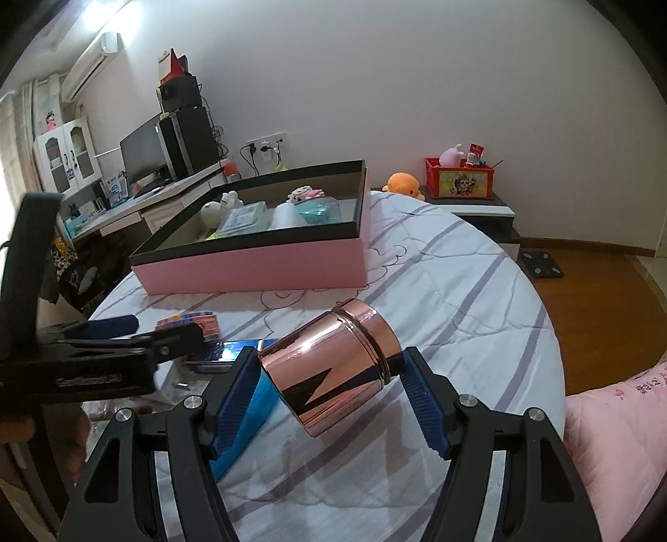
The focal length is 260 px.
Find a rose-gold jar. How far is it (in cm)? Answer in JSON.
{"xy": [329, 365], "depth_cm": 9.3}
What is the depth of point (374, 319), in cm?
10.3
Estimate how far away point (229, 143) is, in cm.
127.8
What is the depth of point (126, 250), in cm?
178.7
